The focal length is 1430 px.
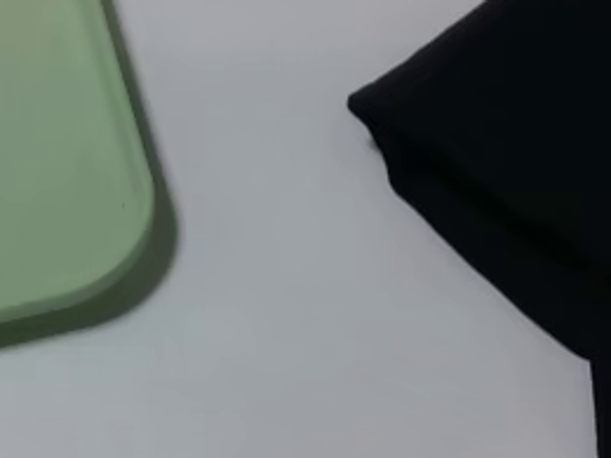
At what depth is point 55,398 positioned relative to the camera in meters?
0.372

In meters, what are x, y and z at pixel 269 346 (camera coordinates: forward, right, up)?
(0.383, -0.010, -0.032)

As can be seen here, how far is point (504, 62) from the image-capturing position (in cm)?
42.5

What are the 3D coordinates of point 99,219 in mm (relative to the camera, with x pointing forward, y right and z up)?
(398, -58, 3)

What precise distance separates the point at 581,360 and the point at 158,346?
0.112m

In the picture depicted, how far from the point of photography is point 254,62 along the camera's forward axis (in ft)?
1.436

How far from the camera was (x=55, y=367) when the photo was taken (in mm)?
377

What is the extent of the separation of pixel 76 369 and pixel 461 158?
0.123m

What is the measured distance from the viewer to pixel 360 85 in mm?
433

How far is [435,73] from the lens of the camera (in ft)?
1.386

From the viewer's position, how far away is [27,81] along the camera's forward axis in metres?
0.426

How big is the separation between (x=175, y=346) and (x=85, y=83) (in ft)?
0.305

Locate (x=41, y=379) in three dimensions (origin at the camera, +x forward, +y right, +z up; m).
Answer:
(0.375, -0.070, -0.040)

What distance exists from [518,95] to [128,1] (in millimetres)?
125

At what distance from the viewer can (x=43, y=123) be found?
41.7 cm

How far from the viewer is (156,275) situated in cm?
39.4

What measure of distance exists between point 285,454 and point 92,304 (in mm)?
69
